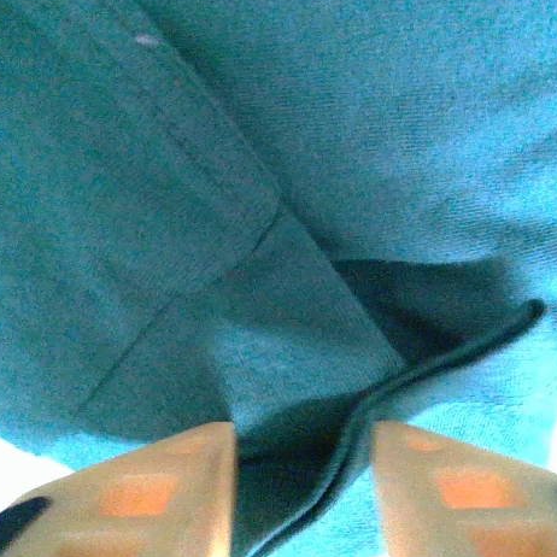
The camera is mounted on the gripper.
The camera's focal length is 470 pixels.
Along the approach direction, how far must the gripper still advance to reach the t-shirt at 388,162?
1.3 cm.
Could you tell me the side and height adjustment to line the gripper up with the t-shirt at 388,162?
Right: 1.4 cm, up: 5.3 cm.
